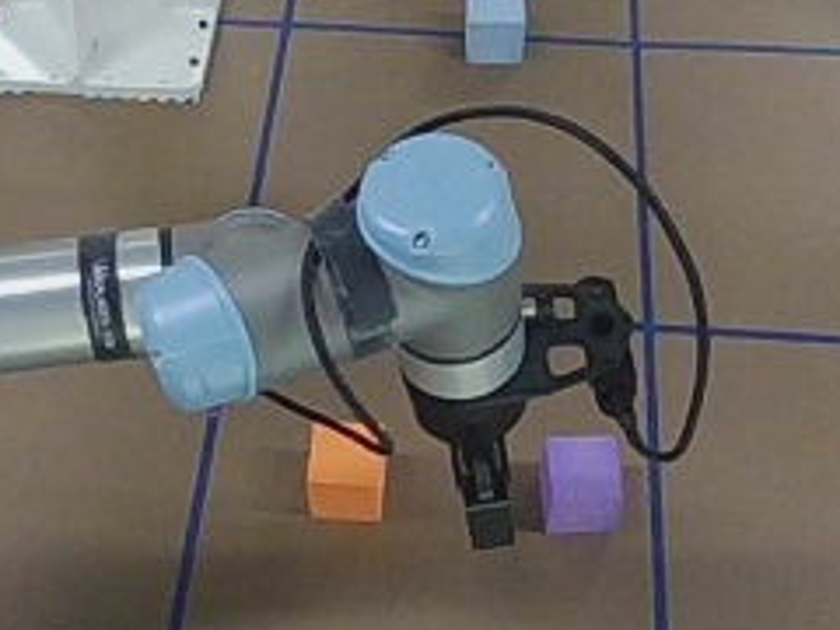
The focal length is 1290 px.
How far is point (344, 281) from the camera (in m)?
0.628
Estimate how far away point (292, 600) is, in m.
1.071
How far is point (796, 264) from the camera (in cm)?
128.0
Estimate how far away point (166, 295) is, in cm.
62.8
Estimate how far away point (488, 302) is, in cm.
65.2
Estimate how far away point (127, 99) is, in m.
1.402
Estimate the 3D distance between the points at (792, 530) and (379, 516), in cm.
35.6
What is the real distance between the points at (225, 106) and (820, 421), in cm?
69.7
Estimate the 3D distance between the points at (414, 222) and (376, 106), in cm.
81.9
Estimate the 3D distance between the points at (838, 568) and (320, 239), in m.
0.654
